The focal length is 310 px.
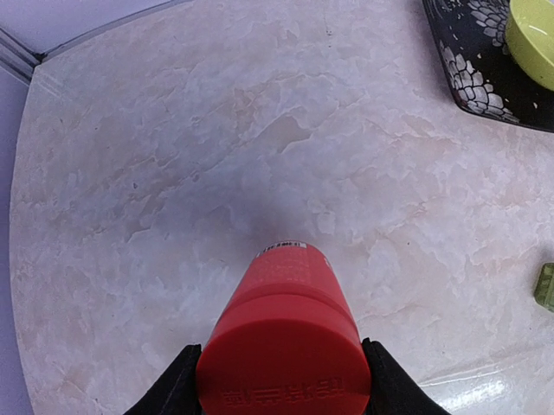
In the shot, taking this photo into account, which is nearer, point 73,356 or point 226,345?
point 226,345

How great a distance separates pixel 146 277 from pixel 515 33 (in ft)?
1.276

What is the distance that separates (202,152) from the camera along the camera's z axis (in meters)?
0.245

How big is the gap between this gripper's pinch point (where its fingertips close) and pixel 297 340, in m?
0.030

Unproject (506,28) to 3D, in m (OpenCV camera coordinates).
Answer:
(0.219, -0.172, 0.198)

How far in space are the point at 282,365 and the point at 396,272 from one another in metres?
0.165

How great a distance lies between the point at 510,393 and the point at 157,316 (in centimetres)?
31.3

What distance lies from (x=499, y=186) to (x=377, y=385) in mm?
226

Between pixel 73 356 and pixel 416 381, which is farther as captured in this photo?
pixel 73 356

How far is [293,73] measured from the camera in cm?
24.9

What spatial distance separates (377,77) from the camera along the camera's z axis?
9.46 inches

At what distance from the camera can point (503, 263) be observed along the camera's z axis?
7.88 inches

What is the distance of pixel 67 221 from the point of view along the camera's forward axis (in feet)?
0.827

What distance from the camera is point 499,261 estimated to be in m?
0.201

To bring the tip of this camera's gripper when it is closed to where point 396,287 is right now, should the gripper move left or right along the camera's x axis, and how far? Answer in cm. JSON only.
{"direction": "right", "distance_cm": 8.6}

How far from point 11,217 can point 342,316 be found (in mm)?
380

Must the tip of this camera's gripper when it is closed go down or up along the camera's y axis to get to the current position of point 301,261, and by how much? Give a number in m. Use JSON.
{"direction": "up", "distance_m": 0.027}

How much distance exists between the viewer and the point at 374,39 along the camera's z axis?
9.75 inches

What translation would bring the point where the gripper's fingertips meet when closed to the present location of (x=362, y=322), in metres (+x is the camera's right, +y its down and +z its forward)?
(0.060, 0.033, 0.113)

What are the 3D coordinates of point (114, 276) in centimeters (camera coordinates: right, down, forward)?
(-14.2, 5.9, 23.6)

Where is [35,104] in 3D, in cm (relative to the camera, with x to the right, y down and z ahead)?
(-31.1, -13.4, 29.1)

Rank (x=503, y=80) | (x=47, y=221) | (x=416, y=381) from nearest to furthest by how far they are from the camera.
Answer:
(x=416, y=381) < (x=503, y=80) < (x=47, y=221)

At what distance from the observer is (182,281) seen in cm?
22.8

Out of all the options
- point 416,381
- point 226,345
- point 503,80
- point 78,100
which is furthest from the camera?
point 78,100

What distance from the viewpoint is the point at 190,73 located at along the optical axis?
10.33 inches
